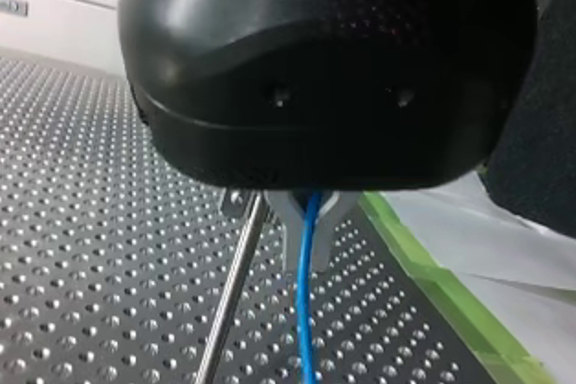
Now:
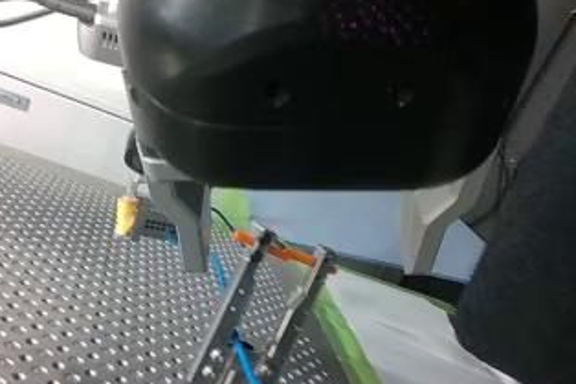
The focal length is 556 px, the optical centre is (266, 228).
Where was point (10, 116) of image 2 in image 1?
[10, 22]
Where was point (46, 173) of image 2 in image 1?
[57, 70]
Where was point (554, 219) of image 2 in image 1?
out of view
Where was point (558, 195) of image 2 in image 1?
out of view
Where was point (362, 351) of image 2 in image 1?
[391, 210]
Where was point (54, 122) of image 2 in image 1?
[57, 23]
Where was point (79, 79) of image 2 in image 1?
out of view
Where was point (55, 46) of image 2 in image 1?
out of view
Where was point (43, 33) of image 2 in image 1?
out of view
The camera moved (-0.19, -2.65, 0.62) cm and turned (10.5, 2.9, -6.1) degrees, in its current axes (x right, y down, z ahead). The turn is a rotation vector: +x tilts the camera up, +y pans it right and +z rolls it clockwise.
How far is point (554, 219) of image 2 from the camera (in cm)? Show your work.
Match in image 1: out of view, so can't triangulate
Depth by eye ~ 78.4 cm
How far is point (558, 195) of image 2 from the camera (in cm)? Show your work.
Match in image 1: out of view, so can't triangulate
Depth by eye ~ 78.1 cm
